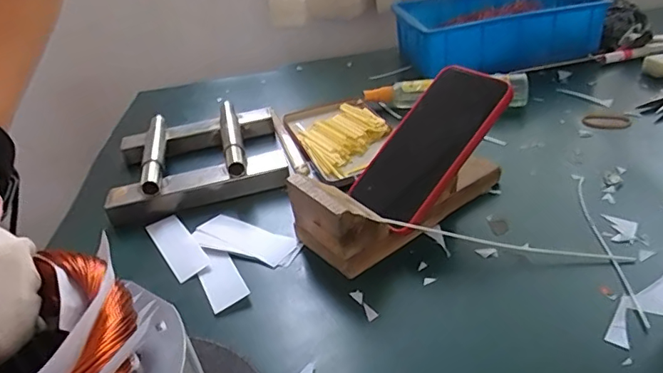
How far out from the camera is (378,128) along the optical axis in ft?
2.026

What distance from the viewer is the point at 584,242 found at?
426 mm

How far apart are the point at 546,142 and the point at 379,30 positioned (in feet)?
2.139

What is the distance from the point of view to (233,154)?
0.549 meters

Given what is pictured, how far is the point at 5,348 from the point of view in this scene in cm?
21.1

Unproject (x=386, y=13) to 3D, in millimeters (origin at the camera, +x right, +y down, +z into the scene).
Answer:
(121, -385, 1099)

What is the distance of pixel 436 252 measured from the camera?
1.430 ft

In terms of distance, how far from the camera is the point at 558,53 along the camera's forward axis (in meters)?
0.731

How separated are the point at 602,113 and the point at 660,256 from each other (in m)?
0.281

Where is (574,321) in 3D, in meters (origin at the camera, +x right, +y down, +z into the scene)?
(0.176, 0.097, 0.361)

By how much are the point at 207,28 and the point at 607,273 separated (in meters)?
1.000

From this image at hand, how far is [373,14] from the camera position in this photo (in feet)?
3.674

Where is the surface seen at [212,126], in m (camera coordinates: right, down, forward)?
(-0.155, -0.078, 0.648)

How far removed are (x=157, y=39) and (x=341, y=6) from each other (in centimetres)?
42.6

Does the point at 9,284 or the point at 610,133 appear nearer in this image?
the point at 9,284

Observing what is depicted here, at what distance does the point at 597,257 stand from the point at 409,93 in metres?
0.341

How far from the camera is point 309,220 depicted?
17.13 inches

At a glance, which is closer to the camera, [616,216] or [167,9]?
[616,216]

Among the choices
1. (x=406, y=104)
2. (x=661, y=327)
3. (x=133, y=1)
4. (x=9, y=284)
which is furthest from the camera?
(x=133, y=1)

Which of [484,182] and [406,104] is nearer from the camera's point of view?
[484,182]

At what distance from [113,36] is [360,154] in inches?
31.76

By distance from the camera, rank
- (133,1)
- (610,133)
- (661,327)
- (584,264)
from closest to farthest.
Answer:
(661,327), (584,264), (610,133), (133,1)

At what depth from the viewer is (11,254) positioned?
220 mm
